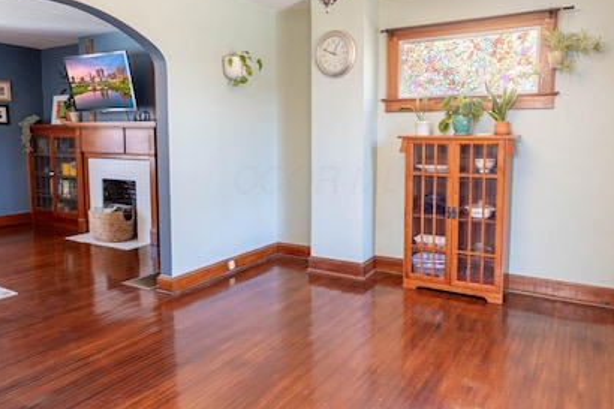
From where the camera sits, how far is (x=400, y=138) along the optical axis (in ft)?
12.7

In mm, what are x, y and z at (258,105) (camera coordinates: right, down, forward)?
(-477, -990, 4642)

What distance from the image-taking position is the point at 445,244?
3746mm

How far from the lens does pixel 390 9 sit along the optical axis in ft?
13.4

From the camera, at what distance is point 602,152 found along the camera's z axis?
3360mm

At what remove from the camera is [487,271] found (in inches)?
142

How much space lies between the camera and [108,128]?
19.5 feet

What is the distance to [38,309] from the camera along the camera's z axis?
3.64 meters

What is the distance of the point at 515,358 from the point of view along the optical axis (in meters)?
2.72

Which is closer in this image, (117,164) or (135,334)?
(135,334)

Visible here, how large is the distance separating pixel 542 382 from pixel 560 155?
186cm

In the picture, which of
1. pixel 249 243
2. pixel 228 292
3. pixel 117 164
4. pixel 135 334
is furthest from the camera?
pixel 117 164

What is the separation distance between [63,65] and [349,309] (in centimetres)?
578

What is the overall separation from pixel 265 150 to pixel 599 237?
3078mm

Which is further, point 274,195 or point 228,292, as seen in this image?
point 274,195

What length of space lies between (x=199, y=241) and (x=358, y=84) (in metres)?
1.95

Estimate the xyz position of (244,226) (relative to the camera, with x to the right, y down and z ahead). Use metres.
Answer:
(-0.60, 0.21, 4.64)

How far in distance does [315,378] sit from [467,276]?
172cm

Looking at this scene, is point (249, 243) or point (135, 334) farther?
point (249, 243)

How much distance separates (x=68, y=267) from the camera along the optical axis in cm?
477

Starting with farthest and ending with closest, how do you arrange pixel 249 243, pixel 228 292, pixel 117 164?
pixel 117 164 → pixel 249 243 → pixel 228 292

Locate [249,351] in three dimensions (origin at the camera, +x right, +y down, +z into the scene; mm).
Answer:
(-340, 879, 2888)

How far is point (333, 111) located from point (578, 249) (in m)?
2.32
